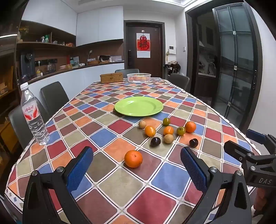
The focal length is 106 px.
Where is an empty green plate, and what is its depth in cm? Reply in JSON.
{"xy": [139, 106], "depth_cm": 50.1}
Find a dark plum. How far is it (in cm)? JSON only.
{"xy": [193, 142], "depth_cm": 25.4}
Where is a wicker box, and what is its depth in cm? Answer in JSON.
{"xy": [111, 77], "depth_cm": 108.8}
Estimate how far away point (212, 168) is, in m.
0.061
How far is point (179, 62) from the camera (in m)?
2.074
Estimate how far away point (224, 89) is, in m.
1.077
